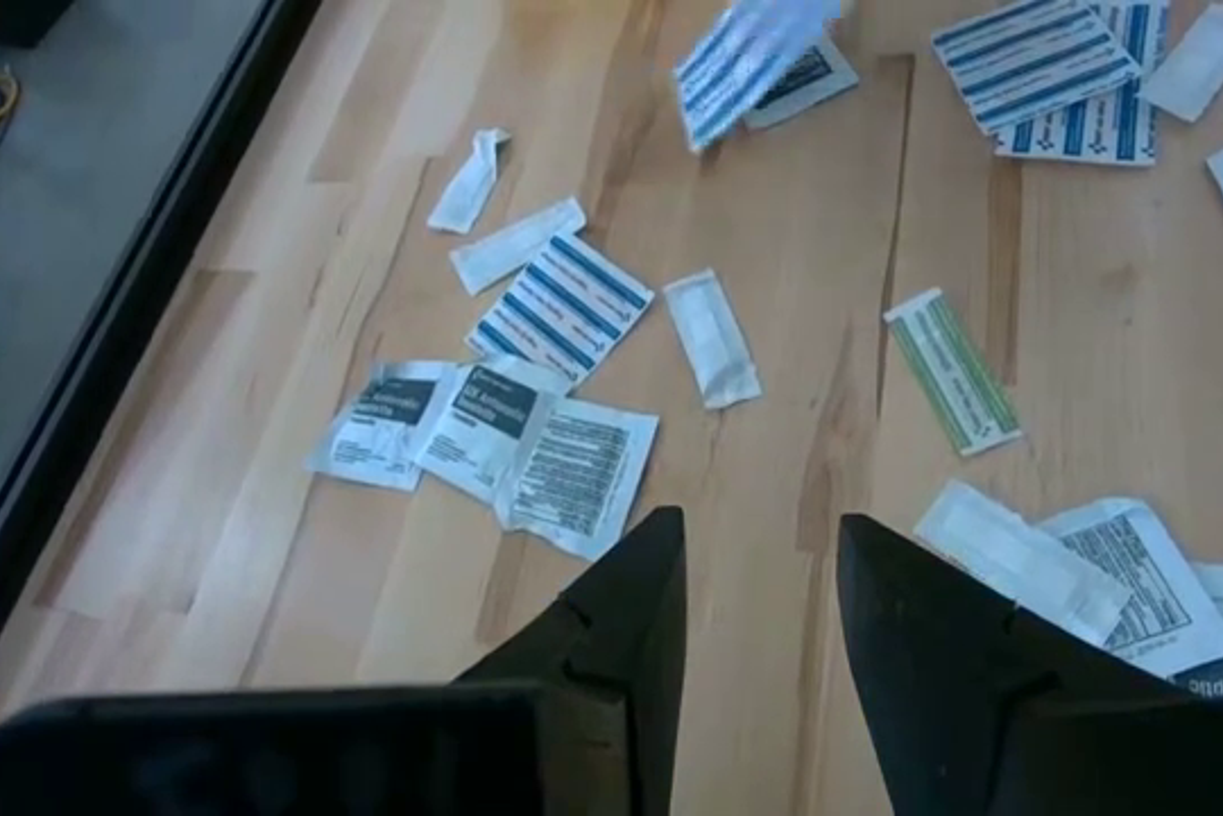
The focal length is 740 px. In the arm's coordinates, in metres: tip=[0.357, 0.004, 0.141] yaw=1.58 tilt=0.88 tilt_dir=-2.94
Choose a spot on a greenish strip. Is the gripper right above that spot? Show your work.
Greenish strip: pixel (959, 438)
Spot straight below the gripper: (834, 682)
Offset right in the picture ≈ 0.048 m
Offset up in the picture ≈ 0.074 m
Picture right, in the arm's axes = (cos(yaw), sin(yaw)) = (cos(1.58), sin(1.58)) = (-0.009, 1.000)
Picture up, in the arm's axes = (-sin(yaw), cos(yaw)) = (-1.000, -0.009)
Move = offset right × picture right + offset up × picture up = 0.048 × (-0.009, 1.000) + 0.074 × (-1.000, -0.009) = (-0.074, 0.047) m
New position = tip + move = (0.357, 0.004) + (-0.074, 0.047) = (0.283, 0.051) m
Length of the move = √((-0.074)² + 0.047²) = 0.088 m
Lined up (within 0.02 m)? 0.088 ≥ 0.02, so no
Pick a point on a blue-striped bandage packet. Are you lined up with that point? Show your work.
Blue-striped bandage packet: pixel (571, 304)
Spot straight below the gripper: (834, 682)
Offset right in the picture ≈ -0.093 m
Offset up in the picture ≈ 0.150 m
Picture right, in the arm's axes = (cos(yaw), sin(yaw)) = (cos(1.58), sin(1.58)) = (-0.009, 1.000)
Picture up, in the arm's axes = (-sin(yaw), cos(yaw)) = (-1.000, -0.009)
Move = offset right × picture right + offset up × picture up = -0.093 × (-0.009, 1.000) + 0.150 × (-1.000, -0.009) = (-0.149, -0.094) m
New position = tip + move = (0.357, 0.004) + (-0.149, -0.094) = (0.208, -0.090) m
Length of the move = √((-0.149)² + (-0.094)²) = 0.176 m
Lined up (within 0.02 m)? 0.176 ≥ 0.02, so no
